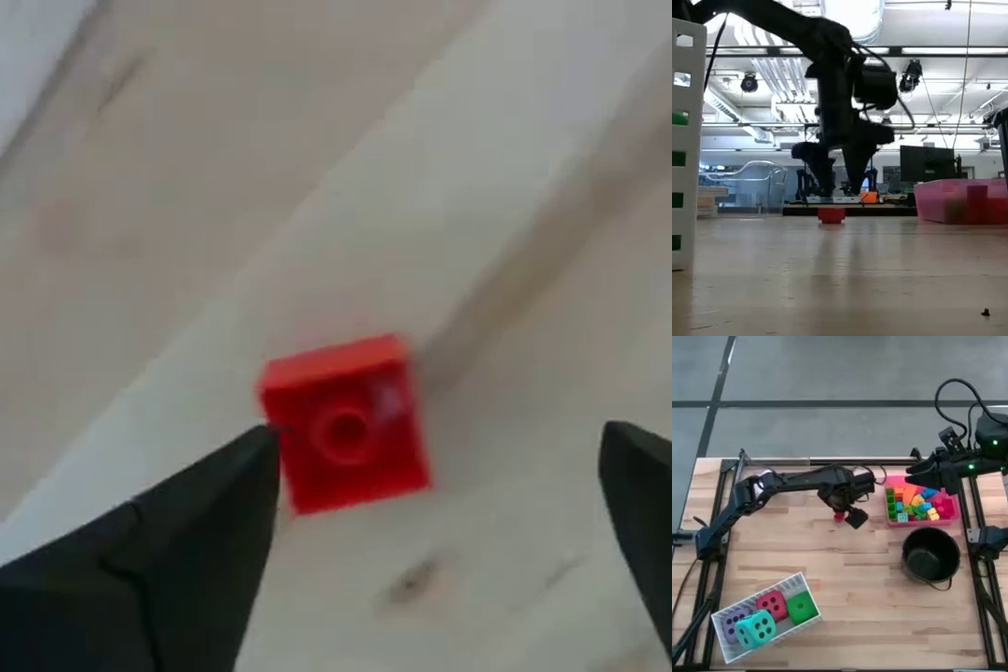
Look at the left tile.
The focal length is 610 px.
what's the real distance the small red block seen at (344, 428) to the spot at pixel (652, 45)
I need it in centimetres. around 10.8 cm
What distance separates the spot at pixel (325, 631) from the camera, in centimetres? around 17.1 cm
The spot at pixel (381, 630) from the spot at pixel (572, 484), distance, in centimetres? around 6.8 cm
